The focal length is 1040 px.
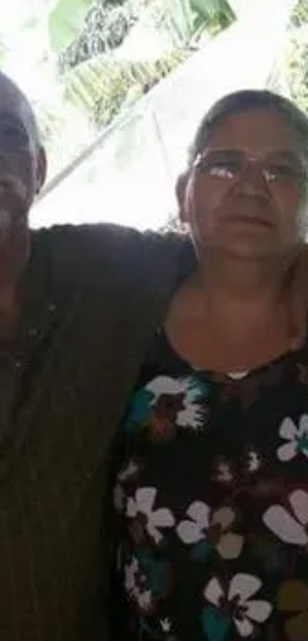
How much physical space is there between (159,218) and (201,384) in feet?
3.35

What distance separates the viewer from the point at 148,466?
87 centimetres

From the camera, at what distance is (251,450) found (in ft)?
2.79

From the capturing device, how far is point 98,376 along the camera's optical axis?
896mm

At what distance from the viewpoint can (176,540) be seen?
851 mm

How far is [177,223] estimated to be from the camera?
1.10 metres

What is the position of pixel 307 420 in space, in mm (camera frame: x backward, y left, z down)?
(-858, -127, 83)

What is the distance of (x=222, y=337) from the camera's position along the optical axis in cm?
90

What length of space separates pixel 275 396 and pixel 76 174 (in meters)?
1.84

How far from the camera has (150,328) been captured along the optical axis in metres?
0.92

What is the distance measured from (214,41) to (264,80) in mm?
198

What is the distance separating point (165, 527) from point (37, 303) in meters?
0.23

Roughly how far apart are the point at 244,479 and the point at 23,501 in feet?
0.61

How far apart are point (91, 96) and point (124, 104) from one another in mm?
117

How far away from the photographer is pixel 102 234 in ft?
3.24

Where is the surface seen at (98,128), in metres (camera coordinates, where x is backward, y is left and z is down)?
(-3.16, 0.17, -0.58)

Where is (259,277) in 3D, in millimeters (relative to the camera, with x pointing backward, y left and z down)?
(-897, -90, -37)

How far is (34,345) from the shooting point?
35.4 inches
